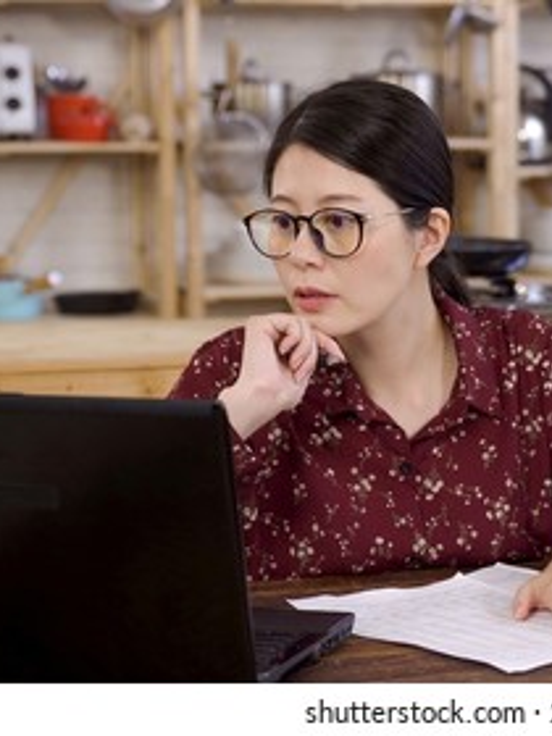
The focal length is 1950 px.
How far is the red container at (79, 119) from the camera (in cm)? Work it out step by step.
Edges: (47, 116), (112, 116)
Actual size: about 18.8 cm
Size in the image = 112 - 47 = 65 px
Distance = focal length * actual size / size in the image = 1950 * 18.8 / 65 = 564.0 cm
